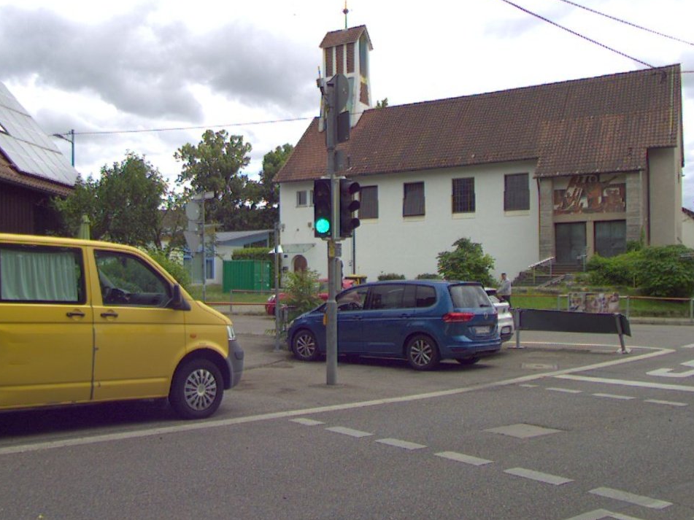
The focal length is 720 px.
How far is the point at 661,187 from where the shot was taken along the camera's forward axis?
43.9m

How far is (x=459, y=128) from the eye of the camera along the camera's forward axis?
165 feet

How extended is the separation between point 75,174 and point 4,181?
176cm

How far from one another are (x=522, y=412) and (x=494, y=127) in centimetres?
4251

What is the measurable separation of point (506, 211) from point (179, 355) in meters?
41.1

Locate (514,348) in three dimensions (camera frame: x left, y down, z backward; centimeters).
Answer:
(-347, 183, -1614)

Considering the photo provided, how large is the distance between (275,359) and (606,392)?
242 inches

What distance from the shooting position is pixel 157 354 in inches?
297

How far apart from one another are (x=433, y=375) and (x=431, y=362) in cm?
162

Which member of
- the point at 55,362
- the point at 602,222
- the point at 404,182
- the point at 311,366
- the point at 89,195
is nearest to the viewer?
the point at 55,362

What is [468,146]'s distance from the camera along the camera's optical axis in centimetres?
4785

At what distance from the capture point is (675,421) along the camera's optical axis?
8.24 metres

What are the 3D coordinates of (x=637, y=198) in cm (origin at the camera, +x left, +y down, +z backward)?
(-1608, -331, -4421)

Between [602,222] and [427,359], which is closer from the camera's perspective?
[427,359]

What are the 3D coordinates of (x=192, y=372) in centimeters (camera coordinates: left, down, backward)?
(173, 120, -784)

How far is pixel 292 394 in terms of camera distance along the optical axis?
9.43 metres

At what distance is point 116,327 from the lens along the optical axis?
7.22 metres

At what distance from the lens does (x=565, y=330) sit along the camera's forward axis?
68.4 feet

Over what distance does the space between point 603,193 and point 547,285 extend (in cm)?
1174

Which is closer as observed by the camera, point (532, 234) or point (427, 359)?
point (427, 359)

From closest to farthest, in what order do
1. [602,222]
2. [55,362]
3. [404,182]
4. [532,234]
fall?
[55,362], [602,222], [532,234], [404,182]

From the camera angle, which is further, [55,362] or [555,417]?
[555,417]

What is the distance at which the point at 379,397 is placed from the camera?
9297mm
